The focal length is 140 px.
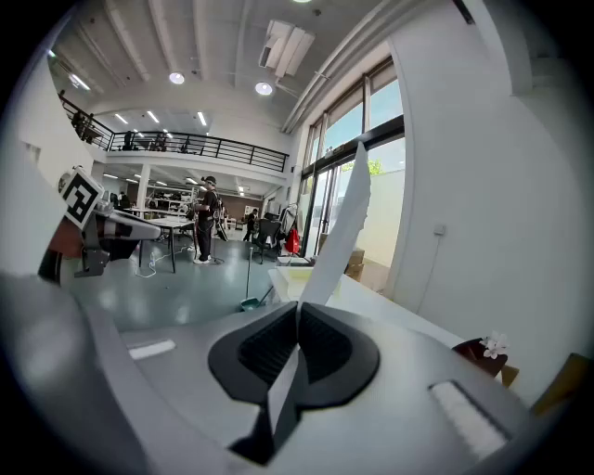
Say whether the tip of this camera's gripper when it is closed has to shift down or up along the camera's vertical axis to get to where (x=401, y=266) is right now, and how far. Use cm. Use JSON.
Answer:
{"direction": "down", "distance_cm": 25.4}

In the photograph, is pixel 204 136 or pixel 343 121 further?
pixel 204 136

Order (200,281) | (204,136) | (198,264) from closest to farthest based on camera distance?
(200,281), (198,264), (204,136)

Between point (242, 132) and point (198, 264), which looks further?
point (242, 132)

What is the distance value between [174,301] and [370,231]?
266.5 centimetres

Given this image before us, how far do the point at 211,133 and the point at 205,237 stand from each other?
4567 millimetres

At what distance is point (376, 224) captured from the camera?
1.765 meters

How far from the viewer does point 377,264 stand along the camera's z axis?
165.8 centimetres

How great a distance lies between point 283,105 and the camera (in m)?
4.233

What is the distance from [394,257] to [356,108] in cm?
307.3

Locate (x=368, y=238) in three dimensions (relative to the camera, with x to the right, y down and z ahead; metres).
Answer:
(0.982, 0.078, 1.852)

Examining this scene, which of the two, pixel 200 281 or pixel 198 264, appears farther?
pixel 198 264

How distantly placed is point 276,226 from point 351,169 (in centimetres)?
191.2

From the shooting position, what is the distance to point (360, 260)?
163.8 cm

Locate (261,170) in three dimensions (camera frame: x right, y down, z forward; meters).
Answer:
(-1.386, -2.318, 4.801)

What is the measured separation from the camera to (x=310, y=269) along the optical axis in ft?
2.853

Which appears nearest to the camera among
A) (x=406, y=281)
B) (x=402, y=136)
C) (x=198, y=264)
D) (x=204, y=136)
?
(x=406, y=281)

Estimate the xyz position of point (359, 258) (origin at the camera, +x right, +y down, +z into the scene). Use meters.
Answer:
(0.742, 0.308, 1.627)

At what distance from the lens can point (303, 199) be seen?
13.507 feet

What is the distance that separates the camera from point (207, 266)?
7.535 ft

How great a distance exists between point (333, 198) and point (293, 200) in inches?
74.18

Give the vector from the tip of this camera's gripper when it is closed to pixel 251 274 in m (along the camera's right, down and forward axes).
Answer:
(-0.849, 0.676, 2.269)

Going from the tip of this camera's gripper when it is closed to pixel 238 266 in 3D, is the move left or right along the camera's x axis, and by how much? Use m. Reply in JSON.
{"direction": "left", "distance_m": 1.180}

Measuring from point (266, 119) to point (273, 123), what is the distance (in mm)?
323

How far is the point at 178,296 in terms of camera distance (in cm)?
133.5

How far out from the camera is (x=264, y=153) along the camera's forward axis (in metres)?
4.800

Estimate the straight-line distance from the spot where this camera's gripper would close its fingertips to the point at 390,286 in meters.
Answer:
1.449
